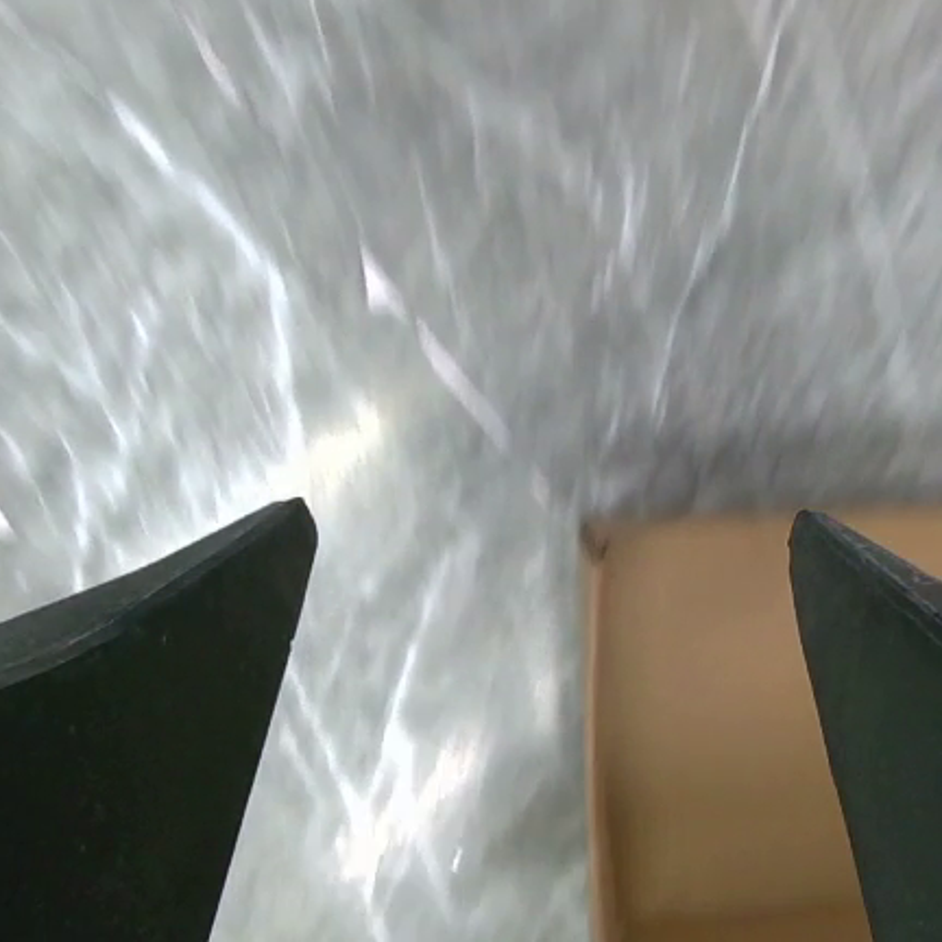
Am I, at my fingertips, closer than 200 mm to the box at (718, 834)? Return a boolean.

false

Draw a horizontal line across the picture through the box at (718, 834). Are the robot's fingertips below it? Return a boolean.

false

